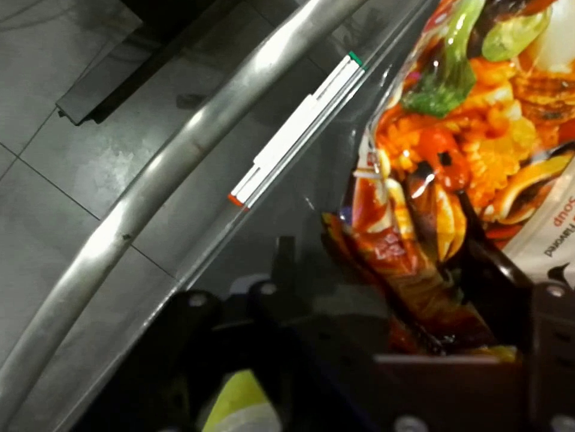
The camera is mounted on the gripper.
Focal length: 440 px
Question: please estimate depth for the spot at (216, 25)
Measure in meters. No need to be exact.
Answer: 0.97 m

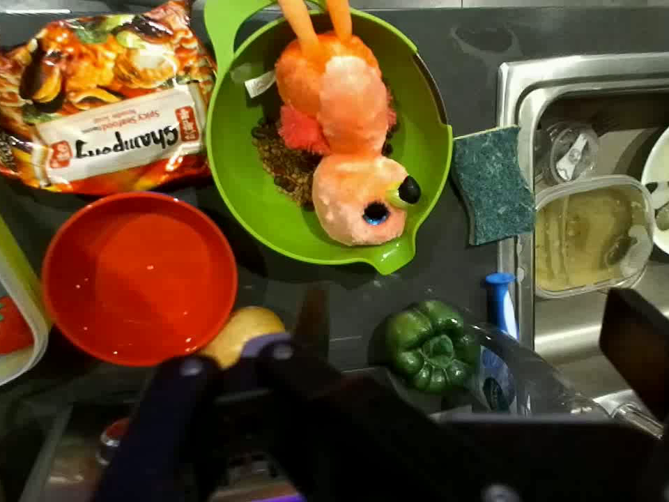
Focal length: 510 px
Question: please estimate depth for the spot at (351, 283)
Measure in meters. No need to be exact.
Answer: 0.50 m

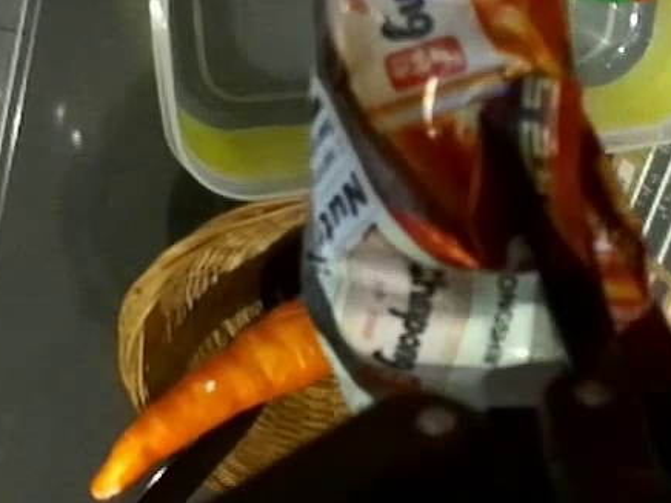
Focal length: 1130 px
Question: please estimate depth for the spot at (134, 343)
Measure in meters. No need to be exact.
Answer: 0.45 m

